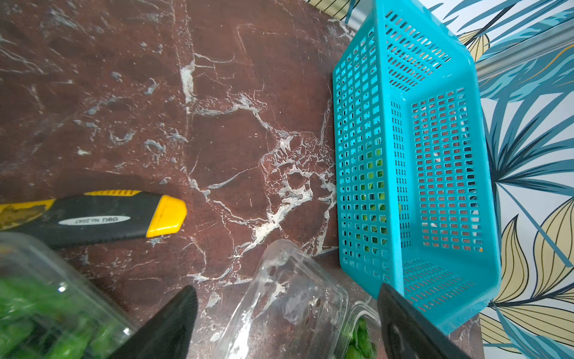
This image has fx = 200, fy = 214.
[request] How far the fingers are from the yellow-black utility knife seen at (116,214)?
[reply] 0.14 meters from the fingertips.
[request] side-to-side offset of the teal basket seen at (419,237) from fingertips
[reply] 0.25 meters to the right, roughly.
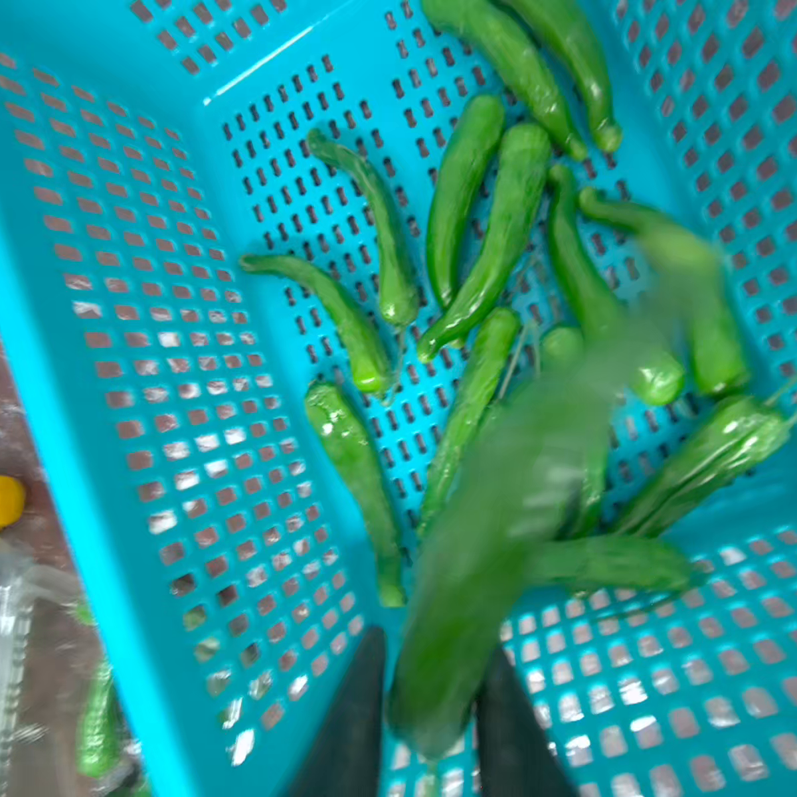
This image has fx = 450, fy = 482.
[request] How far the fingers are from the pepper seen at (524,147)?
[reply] 0.18 meters from the fingertips.
